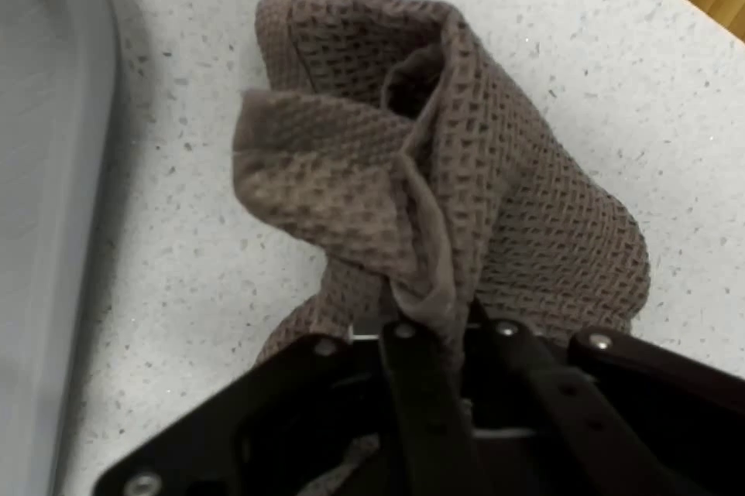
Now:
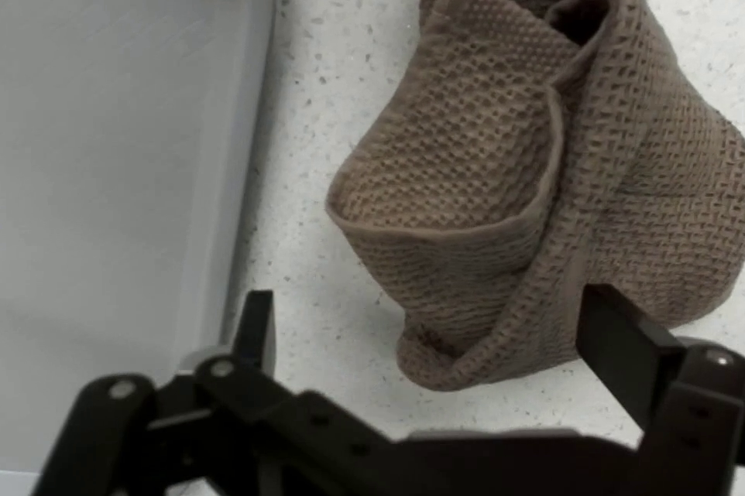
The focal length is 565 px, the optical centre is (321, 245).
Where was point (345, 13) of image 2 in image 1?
[212, 75]
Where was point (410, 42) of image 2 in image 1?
hidden
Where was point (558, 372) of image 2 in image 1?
hidden
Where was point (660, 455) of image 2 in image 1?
on the gripper
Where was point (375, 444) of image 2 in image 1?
on the gripper
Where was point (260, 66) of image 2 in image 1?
[101, 132]
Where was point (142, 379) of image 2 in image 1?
on the gripper
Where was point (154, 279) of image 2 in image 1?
out of view
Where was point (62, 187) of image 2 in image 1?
out of view
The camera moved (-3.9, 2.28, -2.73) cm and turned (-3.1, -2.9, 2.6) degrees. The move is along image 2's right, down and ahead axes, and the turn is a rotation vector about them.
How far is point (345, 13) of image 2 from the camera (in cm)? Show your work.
Same point in image 1: (212, 75)
Lens distortion: small
With the camera's turn undone = (212, 75) rotated by (3.1, 2.9, -2.6) degrees = (231, 47)
Disparity in x = 231 − 345 = -114 px
Pixels from centre = 231 − 321 = -90 px
Depth = (focal length × move right − pixels from centre × move ahead) / disparity = (565 × (-3.9) − (-90) × (-2.73)) / (-114) = (-2203.5 − 245.7) / (-114) = -2449.2 / (-114) = 21.5 cm
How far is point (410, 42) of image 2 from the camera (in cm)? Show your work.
Same point in image 1: hidden, so can't triangulate
Estimated depth ≈ 22.3 cm
